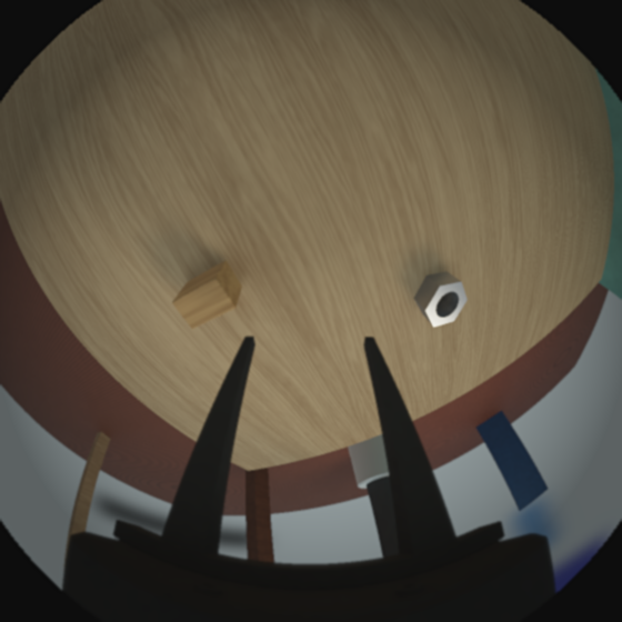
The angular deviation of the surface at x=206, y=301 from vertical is 90°.
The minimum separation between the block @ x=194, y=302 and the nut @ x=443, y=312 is 114 mm.
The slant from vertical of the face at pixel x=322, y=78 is 90°.
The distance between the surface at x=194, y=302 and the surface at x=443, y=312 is 158 mm.
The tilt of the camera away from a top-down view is 33°.
